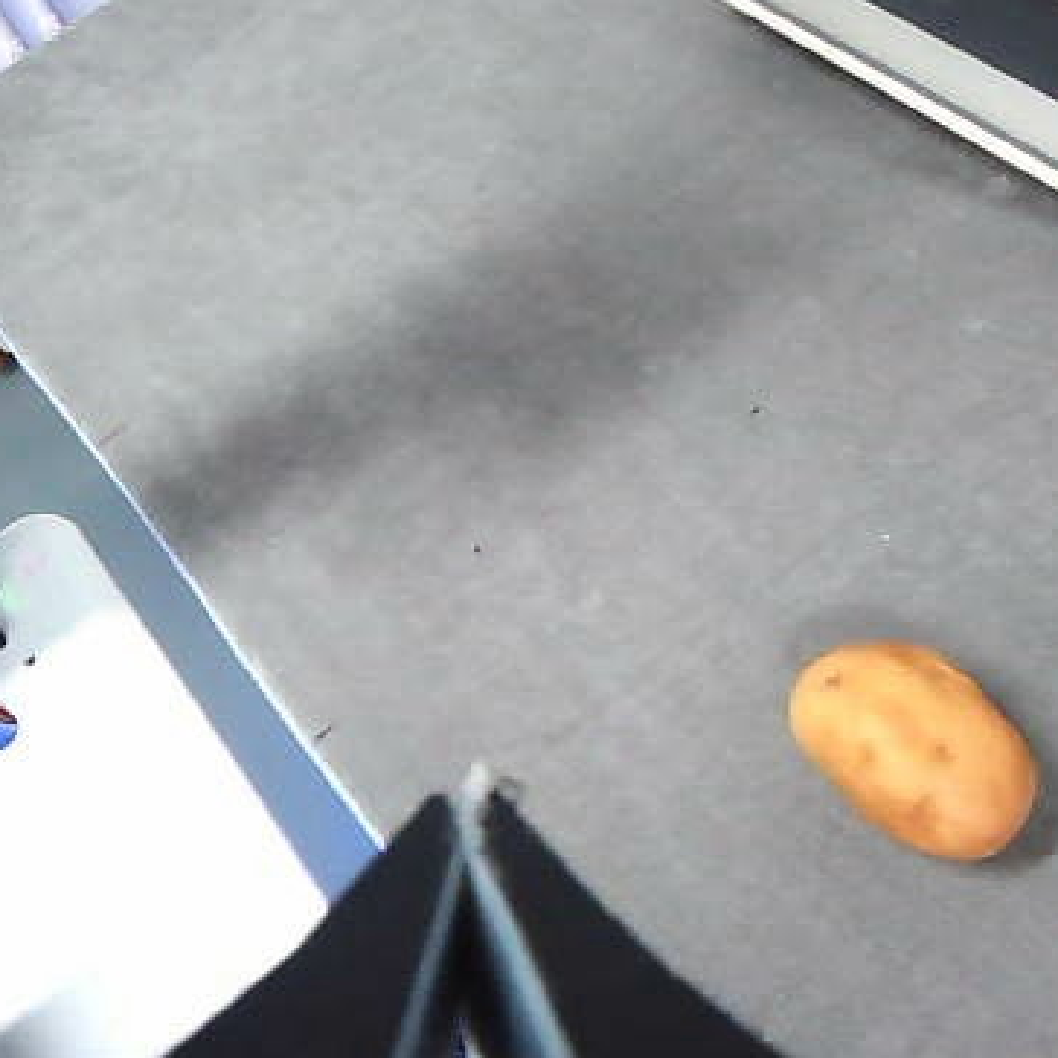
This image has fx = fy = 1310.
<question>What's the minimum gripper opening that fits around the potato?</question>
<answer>59 mm</answer>
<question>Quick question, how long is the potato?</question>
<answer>90 mm</answer>
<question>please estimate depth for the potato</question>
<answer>458 mm</answer>
